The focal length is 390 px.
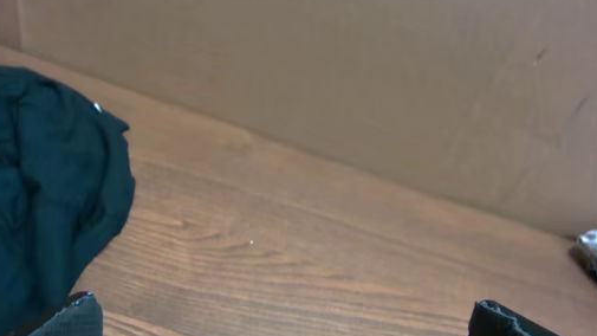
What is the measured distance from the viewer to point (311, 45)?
0.54 metres

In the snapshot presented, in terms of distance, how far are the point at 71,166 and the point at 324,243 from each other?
270 mm

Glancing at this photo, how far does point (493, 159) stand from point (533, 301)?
0.725 ft

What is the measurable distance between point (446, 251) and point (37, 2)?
0.67 m

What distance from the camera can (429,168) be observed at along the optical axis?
24.49 inches

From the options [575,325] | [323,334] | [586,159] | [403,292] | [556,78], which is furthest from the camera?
[586,159]

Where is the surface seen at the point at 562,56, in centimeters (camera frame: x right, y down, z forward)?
(34.7, -14.7, 51.5)

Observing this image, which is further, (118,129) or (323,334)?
(118,129)

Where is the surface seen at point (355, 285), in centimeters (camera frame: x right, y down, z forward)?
(5.8, 12.2, 39.4)

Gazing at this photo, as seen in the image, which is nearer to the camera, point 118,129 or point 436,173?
point 118,129

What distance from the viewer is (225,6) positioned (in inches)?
20.48

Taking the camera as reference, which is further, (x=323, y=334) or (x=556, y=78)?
(x=556, y=78)

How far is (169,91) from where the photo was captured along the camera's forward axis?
59.8 cm

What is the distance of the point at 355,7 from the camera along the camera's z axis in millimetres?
504

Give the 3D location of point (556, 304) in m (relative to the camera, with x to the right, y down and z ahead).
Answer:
(0.327, 0.173, 0.484)

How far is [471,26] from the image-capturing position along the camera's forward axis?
19.83 inches

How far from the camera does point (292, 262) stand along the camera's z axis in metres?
0.39

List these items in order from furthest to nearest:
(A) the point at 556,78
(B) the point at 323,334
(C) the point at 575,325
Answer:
(A) the point at 556,78 > (C) the point at 575,325 > (B) the point at 323,334

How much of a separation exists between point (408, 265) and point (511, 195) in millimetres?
298

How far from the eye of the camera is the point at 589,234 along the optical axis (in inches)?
23.55

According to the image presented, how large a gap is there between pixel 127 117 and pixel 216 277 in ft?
0.97

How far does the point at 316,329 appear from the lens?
1.082 feet

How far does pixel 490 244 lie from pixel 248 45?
0.45m
